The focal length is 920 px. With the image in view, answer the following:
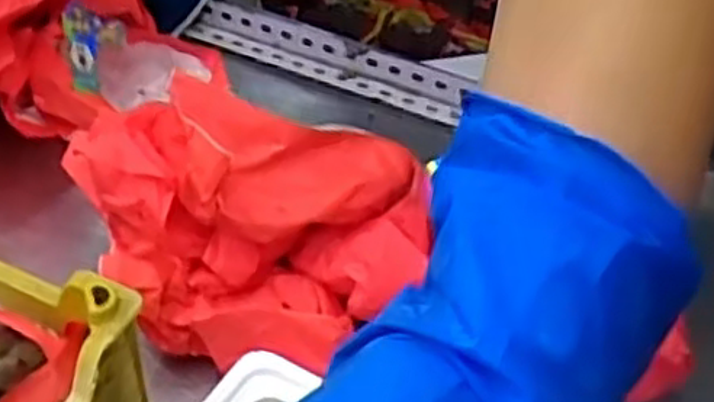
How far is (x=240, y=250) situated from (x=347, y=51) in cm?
28.7

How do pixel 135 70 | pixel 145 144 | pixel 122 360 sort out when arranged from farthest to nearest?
pixel 135 70 → pixel 145 144 → pixel 122 360

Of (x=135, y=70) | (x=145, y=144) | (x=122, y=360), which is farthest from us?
(x=135, y=70)

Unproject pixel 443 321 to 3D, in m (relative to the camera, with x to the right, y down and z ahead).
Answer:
(0.017, 0.024, 0.185)

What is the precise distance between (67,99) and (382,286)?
33.5cm

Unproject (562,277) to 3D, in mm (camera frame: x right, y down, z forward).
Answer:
(39, 15, 183)

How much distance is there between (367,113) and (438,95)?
0.211 ft

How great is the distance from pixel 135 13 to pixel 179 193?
26.6cm

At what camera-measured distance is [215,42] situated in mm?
888

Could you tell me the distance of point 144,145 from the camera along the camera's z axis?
618 mm

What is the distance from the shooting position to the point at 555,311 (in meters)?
0.18

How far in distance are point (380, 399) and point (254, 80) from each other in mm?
721

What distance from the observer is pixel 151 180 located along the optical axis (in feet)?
1.98

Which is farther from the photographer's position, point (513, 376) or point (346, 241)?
point (346, 241)

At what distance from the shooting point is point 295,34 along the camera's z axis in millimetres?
860

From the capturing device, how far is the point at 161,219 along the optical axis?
0.62 m

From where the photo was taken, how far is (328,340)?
622 mm

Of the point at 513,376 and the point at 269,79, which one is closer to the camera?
the point at 513,376

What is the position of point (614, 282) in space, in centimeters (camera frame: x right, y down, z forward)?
(4.9, 1.6, 18.4)

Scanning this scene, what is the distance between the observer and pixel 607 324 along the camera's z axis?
0.606 ft

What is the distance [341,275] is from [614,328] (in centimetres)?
45.3

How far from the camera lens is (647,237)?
0.19 meters

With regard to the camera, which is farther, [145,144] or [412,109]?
[412,109]
